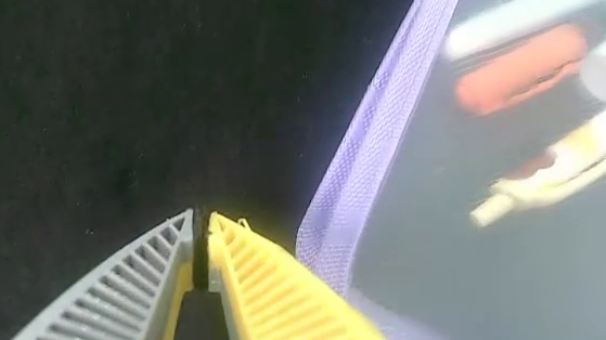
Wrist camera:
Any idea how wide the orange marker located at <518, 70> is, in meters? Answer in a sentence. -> To fit around the orange marker located at <518, 70>, the fingers should spread 0.018 meters.
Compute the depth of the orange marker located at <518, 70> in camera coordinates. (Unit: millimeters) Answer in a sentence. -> The distance from the camera to the orange marker located at <518, 70> is 168 millimeters.
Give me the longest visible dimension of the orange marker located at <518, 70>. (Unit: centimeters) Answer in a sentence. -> Along its longest axis, the orange marker located at <518, 70> measures 4.9 centimeters.
